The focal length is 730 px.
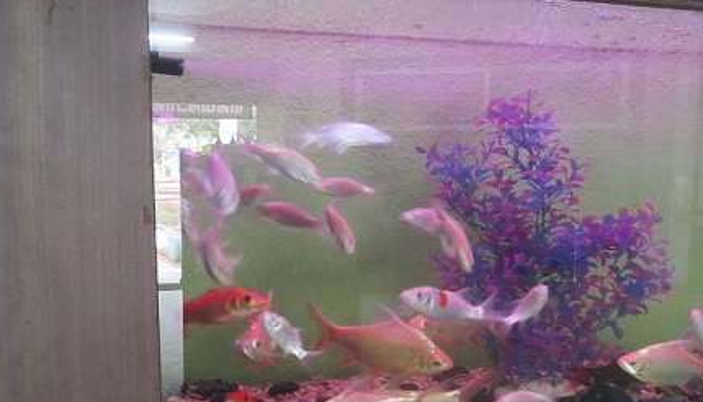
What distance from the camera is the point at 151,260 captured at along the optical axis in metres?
1.28

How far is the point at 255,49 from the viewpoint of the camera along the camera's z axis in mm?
1562

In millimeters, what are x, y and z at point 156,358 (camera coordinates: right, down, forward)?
(-336, 275, 1288)

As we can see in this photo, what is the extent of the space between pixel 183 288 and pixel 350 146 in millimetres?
471

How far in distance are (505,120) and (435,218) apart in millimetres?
296

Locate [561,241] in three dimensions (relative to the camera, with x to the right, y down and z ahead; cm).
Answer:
(53, 10, 181)

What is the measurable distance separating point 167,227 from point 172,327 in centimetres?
19

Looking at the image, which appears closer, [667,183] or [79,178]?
[79,178]

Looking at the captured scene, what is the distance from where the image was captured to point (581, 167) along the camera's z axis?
182cm

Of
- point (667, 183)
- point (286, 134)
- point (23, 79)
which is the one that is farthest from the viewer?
point (667, 183)

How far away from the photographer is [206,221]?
1.51 m

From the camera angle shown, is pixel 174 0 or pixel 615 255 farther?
pixel 615 255

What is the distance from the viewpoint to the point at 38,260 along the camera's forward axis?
122 centimetres

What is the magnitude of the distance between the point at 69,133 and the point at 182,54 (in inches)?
11.5

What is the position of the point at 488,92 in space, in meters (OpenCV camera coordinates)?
(0.32, -0.26, 1.72)

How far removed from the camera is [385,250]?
166cm

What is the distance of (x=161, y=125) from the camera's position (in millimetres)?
1397

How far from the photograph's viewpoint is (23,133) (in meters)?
1.21

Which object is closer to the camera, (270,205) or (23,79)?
(23,79)

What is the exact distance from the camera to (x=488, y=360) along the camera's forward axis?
1723mm

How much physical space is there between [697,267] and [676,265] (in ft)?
0.20

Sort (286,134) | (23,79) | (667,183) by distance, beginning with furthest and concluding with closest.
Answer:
(667,183)
(286,134)
(23,79)

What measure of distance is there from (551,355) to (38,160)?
3.98 feet
